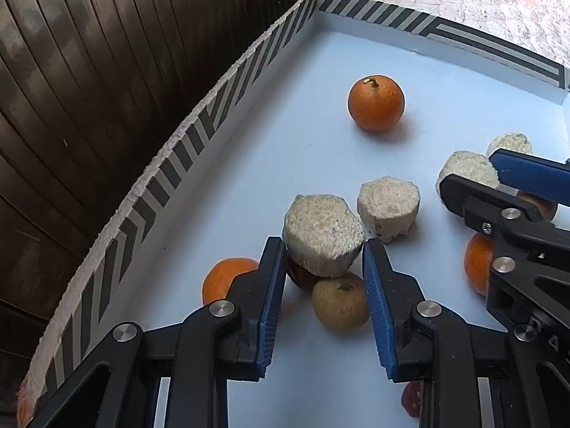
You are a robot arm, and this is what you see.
Would getting the dark ribbed metal shutter to the brownish round fruit seen at <341, 302> involve moving it closer to the camera or farther from the camera?

closer

Locate the brownish round fruit seen at <341, 302> first; is the dark ribbed metal shutter on its left or right side in the image?

left

I'm trying to figure out the layout here. Is the stemmed orange seen at <376, 102> on the left or the right of the dark ribbed metal shutter in the photo?

right

Does the stemmed orange seen at <376, 102> measure under 7 cm across? True or false?

true

To end up at the stemmed orange seen at <376, 102>, does the brownish round fruit seen at <341, 302> have to move farther from the camera or closer to it?

farther

